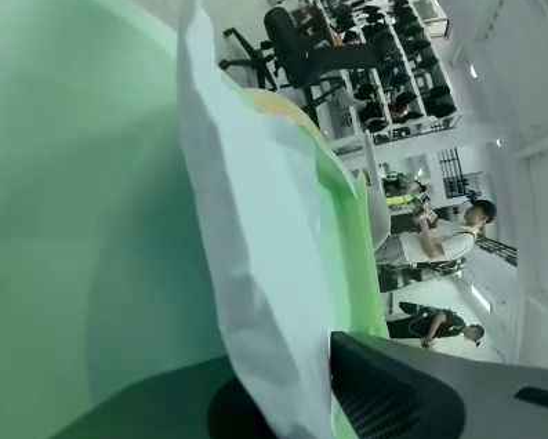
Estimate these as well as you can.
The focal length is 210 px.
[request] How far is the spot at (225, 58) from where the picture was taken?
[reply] 4.3 feet
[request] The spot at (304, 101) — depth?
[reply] 8.3 feet
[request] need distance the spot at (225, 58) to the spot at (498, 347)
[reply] 17.6 feet
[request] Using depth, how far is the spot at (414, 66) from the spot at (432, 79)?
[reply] 0.9 feet
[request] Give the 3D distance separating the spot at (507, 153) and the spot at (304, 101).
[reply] 9.5 feet
